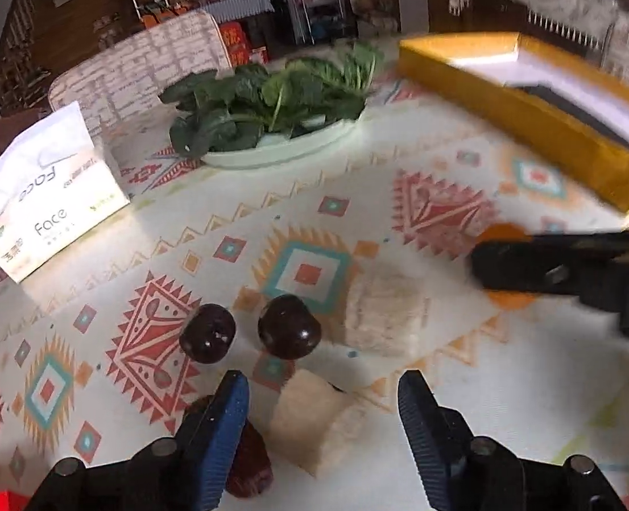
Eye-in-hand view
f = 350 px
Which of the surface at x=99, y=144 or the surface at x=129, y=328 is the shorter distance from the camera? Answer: surface at x=129, y=328
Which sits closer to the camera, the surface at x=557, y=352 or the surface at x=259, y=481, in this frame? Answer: surface at x=259, y=481
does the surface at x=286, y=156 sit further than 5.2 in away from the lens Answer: yes
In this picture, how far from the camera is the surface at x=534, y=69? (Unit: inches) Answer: 14.9
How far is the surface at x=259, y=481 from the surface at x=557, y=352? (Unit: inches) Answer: 5.6
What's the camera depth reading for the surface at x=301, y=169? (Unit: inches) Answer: 10.4
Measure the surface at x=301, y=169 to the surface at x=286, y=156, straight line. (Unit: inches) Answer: 0.7
